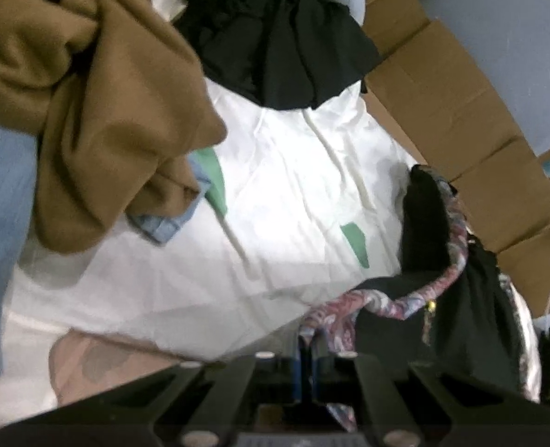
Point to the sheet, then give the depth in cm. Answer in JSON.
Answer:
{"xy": [305, 209], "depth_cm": 33.5}

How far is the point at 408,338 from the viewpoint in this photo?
34.4 cm

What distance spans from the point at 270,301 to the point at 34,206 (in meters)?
0.19

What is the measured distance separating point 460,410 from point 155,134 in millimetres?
151

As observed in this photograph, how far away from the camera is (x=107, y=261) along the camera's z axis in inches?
7.96

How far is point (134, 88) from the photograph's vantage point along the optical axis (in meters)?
0.13

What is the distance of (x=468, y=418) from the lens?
0.05 m

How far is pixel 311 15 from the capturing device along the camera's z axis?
14.26 inches

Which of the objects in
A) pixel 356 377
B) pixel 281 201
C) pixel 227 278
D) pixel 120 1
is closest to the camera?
pixel 356 377

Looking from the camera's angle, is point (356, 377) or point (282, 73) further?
point (282, 73)

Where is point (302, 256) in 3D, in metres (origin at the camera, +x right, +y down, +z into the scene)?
(0.025, 0.030, 0.307)

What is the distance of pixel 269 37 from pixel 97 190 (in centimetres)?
28.9

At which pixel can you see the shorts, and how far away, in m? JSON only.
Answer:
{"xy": [468, 316], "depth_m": 0.414}

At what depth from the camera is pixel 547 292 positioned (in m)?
0.60

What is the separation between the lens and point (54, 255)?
0.599 ft

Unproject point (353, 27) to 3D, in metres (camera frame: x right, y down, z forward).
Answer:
(0.095, -0.258, 0.381)

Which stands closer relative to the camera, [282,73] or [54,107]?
[54,107]

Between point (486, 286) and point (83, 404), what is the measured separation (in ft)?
1.89

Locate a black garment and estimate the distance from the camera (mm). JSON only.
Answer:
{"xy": [282, 37], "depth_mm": 345}

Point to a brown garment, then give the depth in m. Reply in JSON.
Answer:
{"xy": [87, 84], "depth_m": 0.118}

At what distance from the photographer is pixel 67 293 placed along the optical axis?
0.585 ft
